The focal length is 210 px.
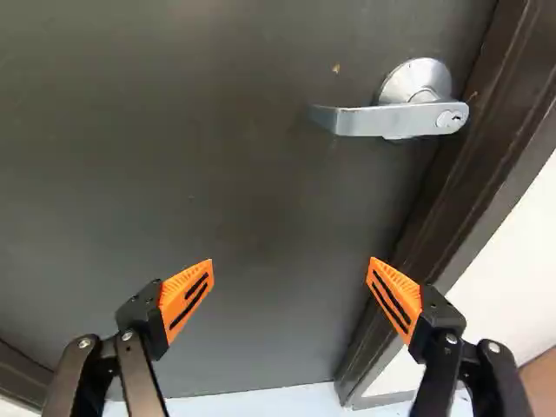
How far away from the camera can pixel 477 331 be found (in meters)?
0.494

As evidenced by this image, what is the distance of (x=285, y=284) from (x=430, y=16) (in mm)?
441

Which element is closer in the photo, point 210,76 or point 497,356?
point 497,356

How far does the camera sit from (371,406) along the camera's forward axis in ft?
2.515

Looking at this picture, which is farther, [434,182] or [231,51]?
[434,182]

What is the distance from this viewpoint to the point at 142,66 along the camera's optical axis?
0.664 ft

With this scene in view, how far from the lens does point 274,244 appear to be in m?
0.370

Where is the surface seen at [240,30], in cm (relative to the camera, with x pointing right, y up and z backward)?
(-4.2, 17.6, -19.3)

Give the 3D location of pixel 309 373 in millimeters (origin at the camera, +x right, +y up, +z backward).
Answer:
(93, -587, -778)

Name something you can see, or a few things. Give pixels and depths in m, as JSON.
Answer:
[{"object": "handle", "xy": [391, 117], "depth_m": 0.184}]

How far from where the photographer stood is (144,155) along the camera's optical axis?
0.839 feet

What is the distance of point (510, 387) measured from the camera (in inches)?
3.15

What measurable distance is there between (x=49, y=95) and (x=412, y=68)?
383 millimetres

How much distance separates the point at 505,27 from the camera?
7.35 inches

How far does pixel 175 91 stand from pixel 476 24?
318mm

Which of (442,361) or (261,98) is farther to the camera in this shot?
(261,98)

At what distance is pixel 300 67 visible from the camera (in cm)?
21.4

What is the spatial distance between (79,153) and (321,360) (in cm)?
82.9
